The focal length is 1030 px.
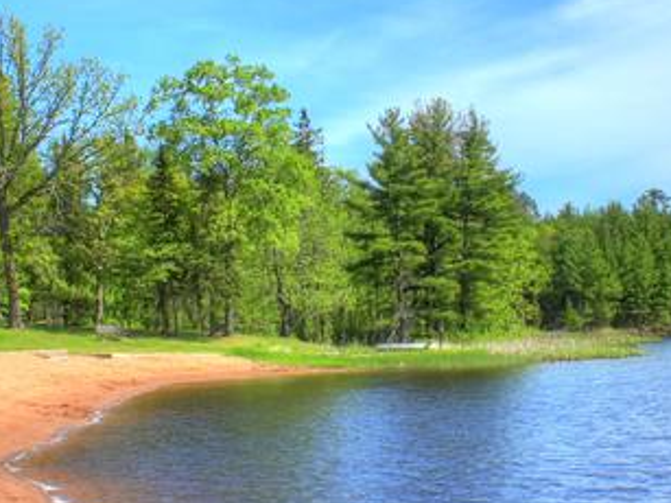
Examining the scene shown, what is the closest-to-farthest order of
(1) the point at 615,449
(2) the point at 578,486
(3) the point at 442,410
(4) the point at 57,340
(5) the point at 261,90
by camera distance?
(2) the point at 578,486 → (1) the point at 615,449 → (3) the point at 442,410 → (4) the point at 57,340 → (5) the point at 261,90

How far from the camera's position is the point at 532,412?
32.4 meters

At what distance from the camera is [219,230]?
197ft

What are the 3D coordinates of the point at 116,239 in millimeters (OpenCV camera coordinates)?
(-13731, -768, 65833)

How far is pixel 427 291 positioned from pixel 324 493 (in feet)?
171

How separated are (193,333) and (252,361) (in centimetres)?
1185

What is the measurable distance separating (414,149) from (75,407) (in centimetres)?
4013

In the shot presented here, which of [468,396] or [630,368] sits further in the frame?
[630,368]

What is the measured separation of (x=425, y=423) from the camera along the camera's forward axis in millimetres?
29878

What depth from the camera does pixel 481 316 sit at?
72534mm

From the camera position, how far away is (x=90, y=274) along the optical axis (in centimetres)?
7248

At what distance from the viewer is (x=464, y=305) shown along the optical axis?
71701 millimetres

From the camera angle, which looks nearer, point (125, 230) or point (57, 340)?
point (57, 340)

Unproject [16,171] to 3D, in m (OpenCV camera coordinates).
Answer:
(-17.08, -4.30, 56.17)

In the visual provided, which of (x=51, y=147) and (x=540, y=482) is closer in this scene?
(x=540, y=482)

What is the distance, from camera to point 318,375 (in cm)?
5084

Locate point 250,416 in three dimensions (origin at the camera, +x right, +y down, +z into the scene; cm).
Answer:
(-250, 489, 3087)

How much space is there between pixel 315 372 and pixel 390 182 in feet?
66.5

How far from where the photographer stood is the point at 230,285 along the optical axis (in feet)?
207

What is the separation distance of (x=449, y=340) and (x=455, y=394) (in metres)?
31.0

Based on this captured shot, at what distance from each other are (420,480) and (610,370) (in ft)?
120

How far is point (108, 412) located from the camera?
107 feet

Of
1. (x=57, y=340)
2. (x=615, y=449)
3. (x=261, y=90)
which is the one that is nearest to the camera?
(x=615, y=449)
